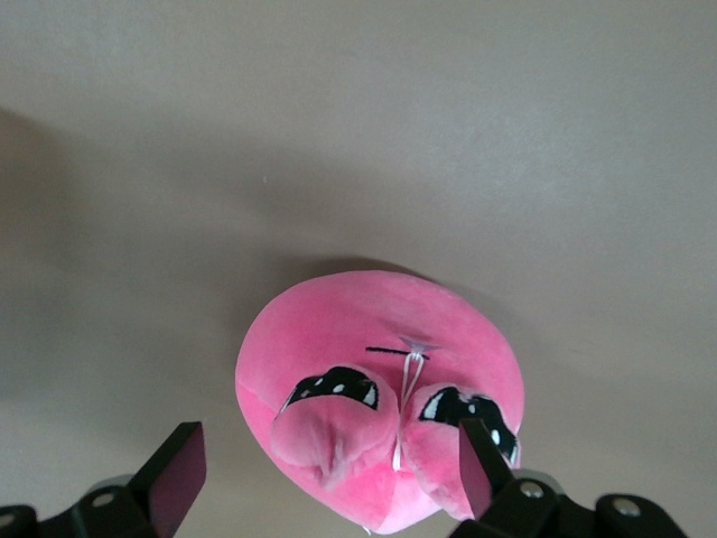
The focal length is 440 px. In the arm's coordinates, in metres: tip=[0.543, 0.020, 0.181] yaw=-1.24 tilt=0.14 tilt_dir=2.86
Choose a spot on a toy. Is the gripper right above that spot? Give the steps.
Toy: at (360, 419)
Going straight down, the gripper lands at: (357, 323)
Gap right in the picture ≈ 0.007 m
Gap up in the picture ≈ -0.016 m
Picture right, in the arm's axes = (cos(yaw), sin(yaw)) = (cos(-1.24), sin(-1.24)) = (0.325, -0.946)
Picture up, in the arm's axes = (-sin(yaw), cos(yaw)) = (0.946, 0.325)
Move = gap right · picture right + gap up · picture up = 0.007 · (0.325, -0.946) + (-0.016) · (0.946, 0.325) = (-0.013, -0.012) m
Target = tip + move = (0.543, 0.020) + (-0.013, -0.012) = (0.530, 0.008) m
Length of the move = √((-0.013)² + (-0.012)²) = 0.018 m
Lined up (within 0.02 m)? 0.018 < 0.02, so yes
